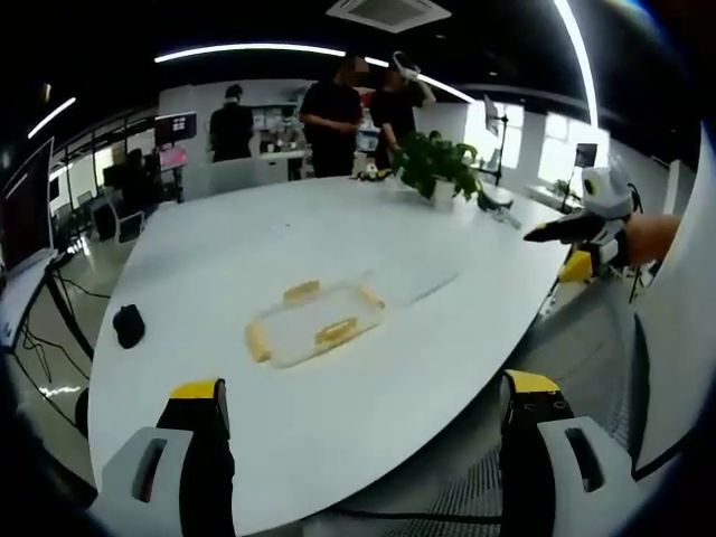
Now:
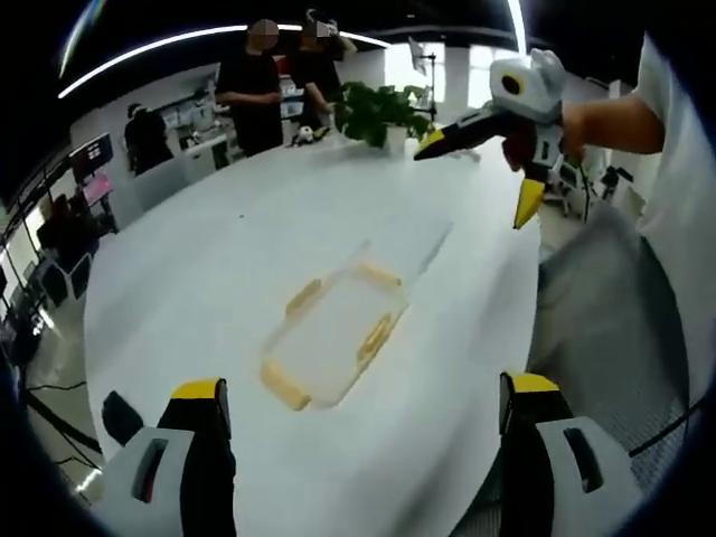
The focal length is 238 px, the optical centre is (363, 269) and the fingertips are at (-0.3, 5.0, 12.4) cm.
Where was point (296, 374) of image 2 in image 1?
[268, 338]
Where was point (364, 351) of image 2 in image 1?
[322, 338]
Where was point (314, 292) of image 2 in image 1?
[310, 291]
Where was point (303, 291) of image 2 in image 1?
[301, 286]
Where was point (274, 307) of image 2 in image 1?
[277, 292]
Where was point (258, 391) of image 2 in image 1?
[238, 340]
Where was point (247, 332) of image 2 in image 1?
[250, 303]
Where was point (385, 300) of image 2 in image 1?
[363, 313]
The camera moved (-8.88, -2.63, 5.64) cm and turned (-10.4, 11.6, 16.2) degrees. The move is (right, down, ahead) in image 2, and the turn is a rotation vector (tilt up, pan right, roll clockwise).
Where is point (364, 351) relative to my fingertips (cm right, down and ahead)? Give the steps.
Same point in image 1: (322, 338)
Lens distortion: small
Corrected for the turn = (322, 338) rotated by (10.4, -11.6, -16.2) degrees = (289, 311)
Parallax in x = 289 - 364 = -75 px
Pixels from centre = 289 - 363 = -74 px
Depth = (focal length * move right - pixels from centre * move ahead) / parallax = (238 * (-8.88) - (-74) * 5.64) / (-75) = (-2113.44 - (-417.36)) / (-75) = -1696.08 / (-75) = 22.6 cm
Right of the camera: about 0.0 cm
Down from the camera: about 8.1 cm
From the fingertips = (right, down, depth) - fingertips = (0.0, 8.1, 22.6) - (-0.3, 5.0, 12.4) = (0.3, 3.1, 10.2) cm
Between the fingers? no
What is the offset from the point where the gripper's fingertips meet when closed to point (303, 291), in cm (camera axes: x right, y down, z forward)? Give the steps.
Same point in image 1: (301, 286)
Lens distortion: small
Corrected for the turn = (301, 286) rotated by (10.4, -11.6, -16.2) degrees = (248, 268)
Parallax in x = 248 - 303 = -55 px
Pixels from centre = 248 - 363 = -115 px
Depth = (focal length * move right - pixels from centre * move ahead) / parallax = (238 * (-8.88) - (-115) * 5.64) / (-55) = (-2113.44 - (-648.6)) / (-55) = -1464.84 / (-55) = 26.6 cm
Right of the camera: about -6.9 cm
Down from the camera: about 2.5 cm
From the fingertips = (right, down, depth) - fingertips = (-6.9, 2.5, 26.6) - (-0.3, 5.0, 12.4) = (-6.6, -2.5, 14.2) cm
Between the fingers? no
